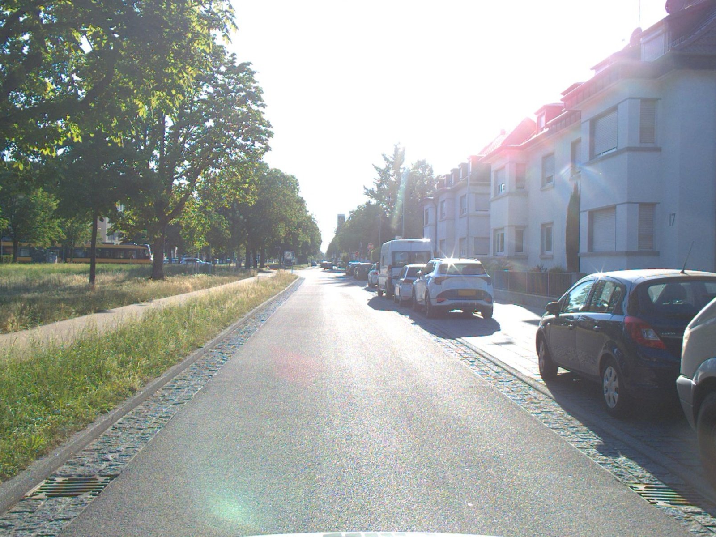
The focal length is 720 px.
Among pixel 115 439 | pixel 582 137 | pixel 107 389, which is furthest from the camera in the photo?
pixel 582 137

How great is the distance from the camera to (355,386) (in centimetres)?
899

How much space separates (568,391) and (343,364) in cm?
336

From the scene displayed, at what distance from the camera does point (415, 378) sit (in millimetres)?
9809

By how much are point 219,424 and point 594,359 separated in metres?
4.33

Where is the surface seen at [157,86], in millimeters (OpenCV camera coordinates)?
(-3673, -3177, 13135)

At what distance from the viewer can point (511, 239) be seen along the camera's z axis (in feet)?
121

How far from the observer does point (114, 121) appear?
43.3 ft

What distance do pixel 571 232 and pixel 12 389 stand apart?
2403 centimetres

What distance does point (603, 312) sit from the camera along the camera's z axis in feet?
27.2

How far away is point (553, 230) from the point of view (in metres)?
32.9

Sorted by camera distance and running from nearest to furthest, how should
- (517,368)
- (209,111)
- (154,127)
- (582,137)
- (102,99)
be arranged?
(517,368) < (102,99) < (582,137) < (209,111) < (154,127)

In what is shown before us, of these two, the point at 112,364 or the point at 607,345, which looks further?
the point at 112,364

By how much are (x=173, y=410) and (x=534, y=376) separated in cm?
522

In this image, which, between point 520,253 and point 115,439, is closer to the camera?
point 115,439

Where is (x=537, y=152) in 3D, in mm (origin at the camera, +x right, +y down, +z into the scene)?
(8747, -5410, 35498)

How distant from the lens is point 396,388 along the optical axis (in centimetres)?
896

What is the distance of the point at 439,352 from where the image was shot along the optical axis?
42.1ft

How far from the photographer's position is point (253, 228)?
242 feet

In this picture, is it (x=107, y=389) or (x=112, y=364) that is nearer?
(x=107, y=389)

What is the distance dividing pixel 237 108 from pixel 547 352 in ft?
83.4

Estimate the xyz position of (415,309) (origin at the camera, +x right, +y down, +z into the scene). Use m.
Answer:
(1.87, 1.28, 23.41)

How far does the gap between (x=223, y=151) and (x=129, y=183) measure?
26.3 feet
